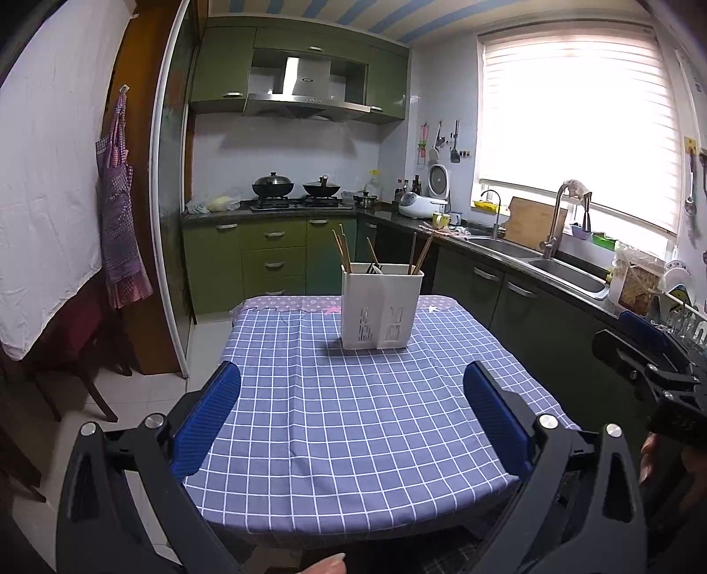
how wide the white two-compartment utensil holder near (379, 305) is? Reply in plain English. -> Around 138 mm, I'd say.
Which is further off, the steel range hood near (305, 98) or the white two-compartment utensil holder near (379, 305)? Reply in plain English. -> The steel range hood is farther.
distance camera the blue checked cloth near (335, 445)
Reply in plain English. -> Somewhere near 313 mm.
